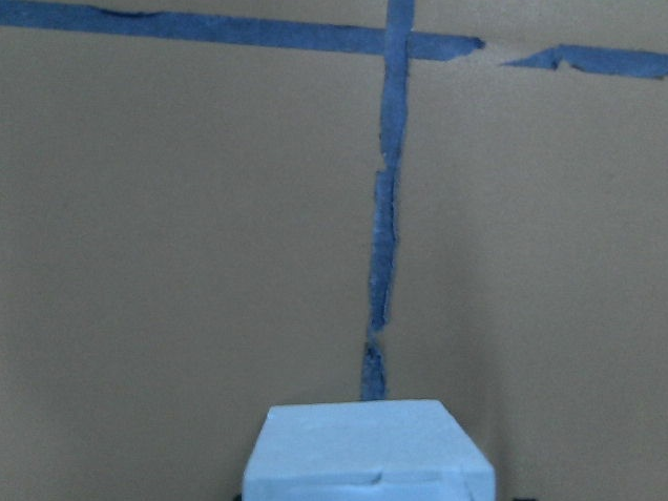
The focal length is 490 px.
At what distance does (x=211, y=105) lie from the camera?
0.175 metres

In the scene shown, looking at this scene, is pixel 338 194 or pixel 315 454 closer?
pixel 315 454

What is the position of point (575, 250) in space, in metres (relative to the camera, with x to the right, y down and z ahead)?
(0.089, 0.000, 0.178)

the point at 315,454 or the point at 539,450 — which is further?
the point at 539,450

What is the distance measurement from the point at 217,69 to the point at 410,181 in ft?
0.264

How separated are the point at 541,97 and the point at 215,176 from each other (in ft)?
0.404

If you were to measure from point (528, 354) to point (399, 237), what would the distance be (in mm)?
63

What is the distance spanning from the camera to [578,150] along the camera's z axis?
0.179 meters

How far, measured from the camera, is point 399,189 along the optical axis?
17.7 cm

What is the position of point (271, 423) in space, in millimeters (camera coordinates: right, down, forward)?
(-20, 55, 155)

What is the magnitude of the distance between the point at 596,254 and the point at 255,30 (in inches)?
5.88

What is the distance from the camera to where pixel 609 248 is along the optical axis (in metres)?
0.179

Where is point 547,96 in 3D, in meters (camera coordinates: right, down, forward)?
(0.079, -0.057, 0.180)

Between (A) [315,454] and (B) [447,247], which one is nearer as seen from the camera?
(A) [315,454]

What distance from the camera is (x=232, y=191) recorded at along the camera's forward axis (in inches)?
6.89

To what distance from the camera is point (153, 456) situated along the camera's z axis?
0.171 meters

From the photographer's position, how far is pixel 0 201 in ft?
0.562

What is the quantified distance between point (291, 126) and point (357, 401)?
10.2cm

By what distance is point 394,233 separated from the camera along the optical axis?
17.6cm

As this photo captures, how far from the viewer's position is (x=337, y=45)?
0.583 feet

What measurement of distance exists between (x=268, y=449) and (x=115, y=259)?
3.45 inches
